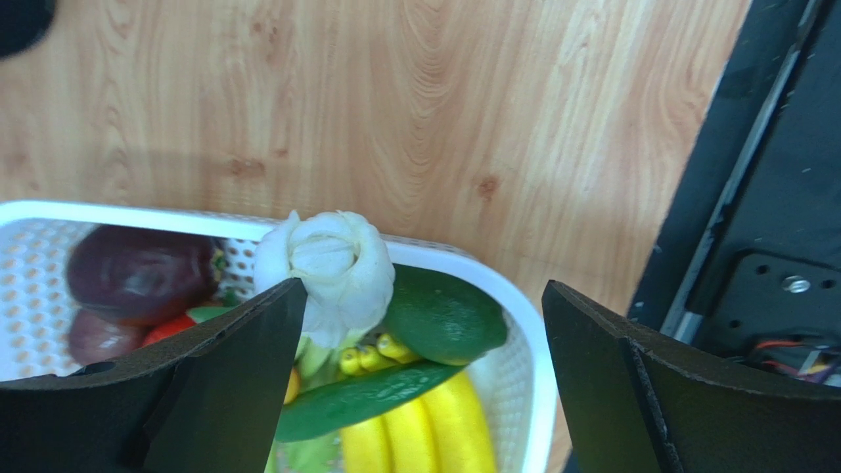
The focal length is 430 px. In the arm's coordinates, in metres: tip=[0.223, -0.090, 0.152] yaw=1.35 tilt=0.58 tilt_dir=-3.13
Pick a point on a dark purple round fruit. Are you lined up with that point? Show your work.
Dark purple round fruit: pixel (141, 270)
Going straight down, the gripper lands at: (458, 203)
Gap right in the picture ≈ -0.182 m
Gap up in the picture ≈ -0.033 m
Picture right, in the arm's axes = (cos(yaw), sin(yaw)) = (cos(1.35), sin(1.35)) = (0.219, 0.976)
Picture up, in the arm's axes = (-sin(yaw), cos(yaw)) = (-0.976, 0.219)
Move = gap right · picture right + gap up · picture up = -0.182 · (0.219, 0.976) + (-0.033) · (-0.976, 0.219) = (-0.008, -0.185) m
New position = tip + move = (0.223, -0.090) + (-0.008, -0.185) = (0.215, -0.275) m
Distance to move = √((-0.008)² + (-0.185)²) = 0.185 m
Lined up (within 0.02 m)? 0.185 ≥ 0.02, so no
